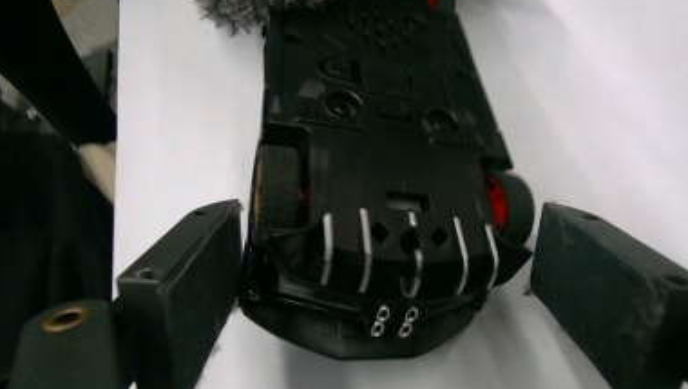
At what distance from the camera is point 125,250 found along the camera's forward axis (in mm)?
144

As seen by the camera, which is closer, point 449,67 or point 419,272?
point 419,272

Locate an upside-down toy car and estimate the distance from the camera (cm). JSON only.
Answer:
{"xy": [377, 194], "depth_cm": 7.7}

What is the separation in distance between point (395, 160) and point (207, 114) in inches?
4.46

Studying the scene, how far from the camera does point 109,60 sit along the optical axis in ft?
4.085

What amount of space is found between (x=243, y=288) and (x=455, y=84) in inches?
2.84

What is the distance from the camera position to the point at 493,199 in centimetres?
8.7

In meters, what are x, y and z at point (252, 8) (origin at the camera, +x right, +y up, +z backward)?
(-0.029, 0.060, -0.125)

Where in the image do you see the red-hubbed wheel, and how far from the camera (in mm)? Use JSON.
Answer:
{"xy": [507, 201], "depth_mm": 84}

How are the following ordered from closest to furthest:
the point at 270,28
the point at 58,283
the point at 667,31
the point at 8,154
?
1. the point at 270,28
2. the point at 667,31
3. the point at 58,283
4. the point at 8,154

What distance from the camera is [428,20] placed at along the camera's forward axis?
120 mm

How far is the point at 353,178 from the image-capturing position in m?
0.078

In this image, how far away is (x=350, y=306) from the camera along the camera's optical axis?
77 mm

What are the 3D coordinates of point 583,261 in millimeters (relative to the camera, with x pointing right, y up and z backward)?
(46, -13, -75)

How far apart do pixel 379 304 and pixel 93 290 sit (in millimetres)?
203

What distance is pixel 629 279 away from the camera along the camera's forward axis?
65 millimetres

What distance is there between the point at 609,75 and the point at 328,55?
0.112m

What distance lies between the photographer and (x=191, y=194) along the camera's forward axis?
151 millimetres

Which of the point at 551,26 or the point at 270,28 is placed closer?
the point at 270,28
